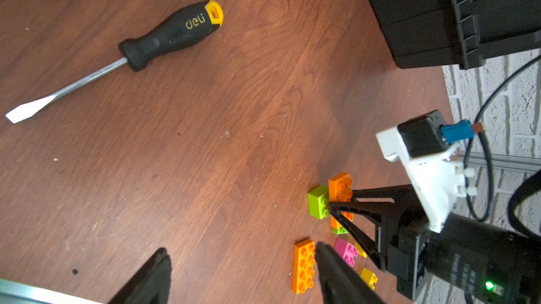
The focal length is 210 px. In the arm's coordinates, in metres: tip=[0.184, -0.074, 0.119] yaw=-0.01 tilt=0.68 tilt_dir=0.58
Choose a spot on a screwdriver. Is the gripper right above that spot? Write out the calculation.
Screwdriver: pixel (196, 20)
Spot straight below the gripper: (175, 179)
Gap right in the picture ≈ 0.015 m
Gap up in the picture ≈ 0.128 m
Picture right, in the arm's axes = (cos(yaw), sin(yaw)) = (cos(-0.01), sin(-0.01)) = (1.000, -0.010)
Picture up, in the arm's axes = (-sin(yaw), cos(yaw)) = (0.010, 1.000)
Move = gap right · picture right + gap up · picture up = 0.015 · (1.000, -0.010) + 0.128 · (0.010, 1.000) = (0.016, 0.128) m
Target = tip + move = (0.184, -0.074) + (0.016, 0.128) = (0.200, 0.054) m
Length of the move = √(0.016² + 0.128²) = 0.129 m
Lined up (within 0.02 m)? 0.129 ≥ 0.02, so no
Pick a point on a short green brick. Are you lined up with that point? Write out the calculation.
Short green brick: pixel (318, 197)
Spot straight below the gripper: (175, 179)
Gap right in the picture ≈ 0.184 m
Gap up in the picture ≈ -0.052 m
Picture right, in the arm's axes = (cos(yaw), sin(yaw)) = (cos(-0.01), sin(-0.01)) = (1.000, -0.010)
Picture up, in the arm's axes = (-sin(yaw), cos(yaw)) = (0.010, 1.000)
Move = gap right · picture right + gap up · picture up = 0.184 · (1.000, -0.010) + (-0.052) · (0.010, 1.000) = (0.183, -0.054) m
Target = tip + move = (0.184, -0.074) + (0.183, -0.054) = (0.367, -0.128) m
Length of the move = √(0.183² + (-0.054)²) = 0.191 m
Lined up (within 0.02 m)? 0.191 ≥ 0.02, so no
